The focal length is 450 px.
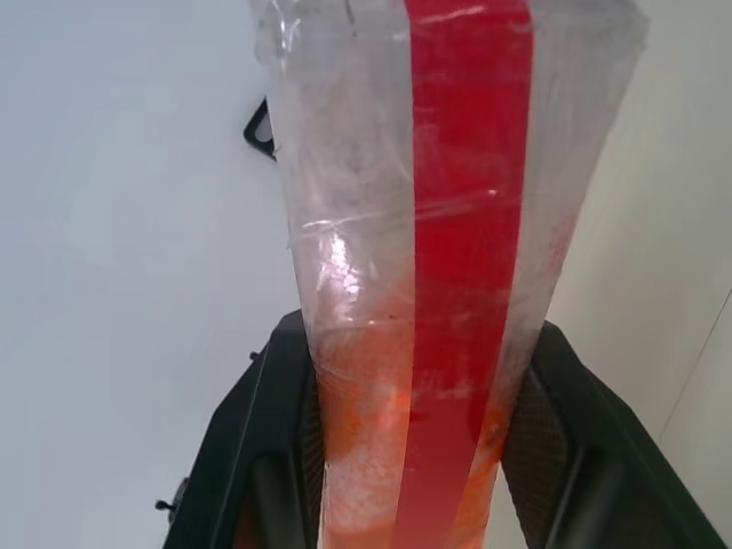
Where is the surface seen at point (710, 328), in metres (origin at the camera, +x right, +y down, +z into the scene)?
(0.161, 0.023, 0.206)

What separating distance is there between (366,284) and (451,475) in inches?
1.45

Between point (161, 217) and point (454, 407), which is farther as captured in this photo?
point (161, 217)

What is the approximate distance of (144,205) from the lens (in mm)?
431

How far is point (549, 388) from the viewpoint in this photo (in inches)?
2.45

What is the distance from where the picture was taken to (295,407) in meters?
0.06

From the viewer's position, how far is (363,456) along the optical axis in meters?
0.07

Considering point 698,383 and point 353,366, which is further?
point 698,383

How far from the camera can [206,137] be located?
45.0 centimetres

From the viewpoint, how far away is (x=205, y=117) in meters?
0.45

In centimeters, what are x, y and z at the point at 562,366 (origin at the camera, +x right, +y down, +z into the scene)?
(2.9, 1.3, 6.6)

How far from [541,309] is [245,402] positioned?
0.04 m

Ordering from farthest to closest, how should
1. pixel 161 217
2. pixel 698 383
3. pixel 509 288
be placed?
pixel 161 217 > pixel 698 383 > pixel 509 288

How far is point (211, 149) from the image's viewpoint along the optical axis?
1.484 ft

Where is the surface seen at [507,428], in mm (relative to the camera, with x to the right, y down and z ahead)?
(24, 25, 74)

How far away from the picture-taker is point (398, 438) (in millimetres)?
69

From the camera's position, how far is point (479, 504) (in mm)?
83

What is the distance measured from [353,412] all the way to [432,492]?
2.2 centimetres

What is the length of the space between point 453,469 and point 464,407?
0.044 ft

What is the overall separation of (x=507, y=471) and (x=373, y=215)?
52 mm

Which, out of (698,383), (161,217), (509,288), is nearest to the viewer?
(509,288)

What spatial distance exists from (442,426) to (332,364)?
1.9 cm

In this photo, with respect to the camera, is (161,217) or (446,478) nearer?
(446,478)
